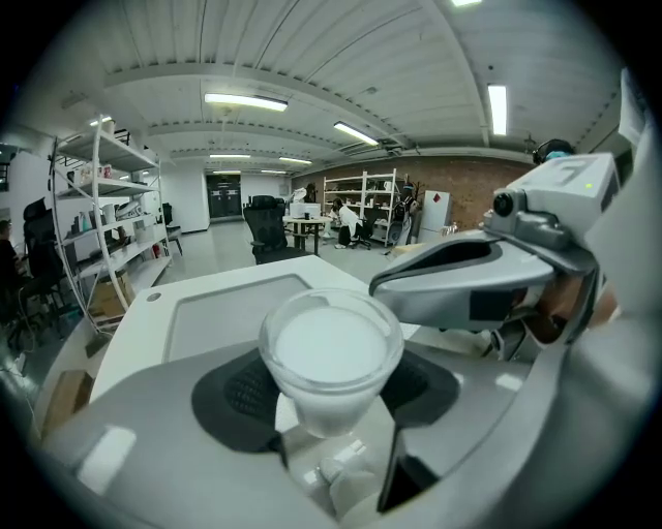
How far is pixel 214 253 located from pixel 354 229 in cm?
300.6

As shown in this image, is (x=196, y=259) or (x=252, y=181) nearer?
(x=196, y=259)

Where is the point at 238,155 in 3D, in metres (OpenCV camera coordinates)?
(-2.546, -3.002, 3.437)

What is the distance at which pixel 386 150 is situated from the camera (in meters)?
3.234

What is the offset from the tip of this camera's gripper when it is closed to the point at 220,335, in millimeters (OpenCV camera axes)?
(-222, 87, 143)

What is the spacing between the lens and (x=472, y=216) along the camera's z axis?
2.555 metres

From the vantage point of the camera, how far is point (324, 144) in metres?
3.636

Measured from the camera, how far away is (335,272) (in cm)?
59.1

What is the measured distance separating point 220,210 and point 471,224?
7907mm

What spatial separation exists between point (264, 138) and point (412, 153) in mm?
3758

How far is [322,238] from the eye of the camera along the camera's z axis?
13.226 ft

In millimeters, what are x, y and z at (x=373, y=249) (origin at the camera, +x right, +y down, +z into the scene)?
(996, -327, 3503)

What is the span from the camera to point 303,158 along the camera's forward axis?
489.1cm

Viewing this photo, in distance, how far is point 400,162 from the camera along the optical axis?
3.439m

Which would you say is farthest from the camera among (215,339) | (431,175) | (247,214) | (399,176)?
(399,176)

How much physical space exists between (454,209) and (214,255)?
5186 mm

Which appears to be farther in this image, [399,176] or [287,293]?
[399,176]

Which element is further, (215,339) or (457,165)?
(457,165)

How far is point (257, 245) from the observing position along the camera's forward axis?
138.3cm

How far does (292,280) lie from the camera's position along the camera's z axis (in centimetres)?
47.5

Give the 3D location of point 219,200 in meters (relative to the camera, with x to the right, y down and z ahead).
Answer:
(-4.336, -2.466, 5.129)

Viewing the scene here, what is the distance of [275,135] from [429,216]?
3.839 metres

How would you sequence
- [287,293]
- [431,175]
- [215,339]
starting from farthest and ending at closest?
[431,175]
[287,293]
[215,339]

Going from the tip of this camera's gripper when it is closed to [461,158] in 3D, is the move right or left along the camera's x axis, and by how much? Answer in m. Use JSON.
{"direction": "right", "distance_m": 2.800}

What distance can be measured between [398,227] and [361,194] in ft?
6.423

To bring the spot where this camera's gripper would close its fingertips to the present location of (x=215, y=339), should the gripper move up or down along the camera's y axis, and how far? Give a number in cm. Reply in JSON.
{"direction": "down", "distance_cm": 9.1}

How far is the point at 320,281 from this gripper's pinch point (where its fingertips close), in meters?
0.410
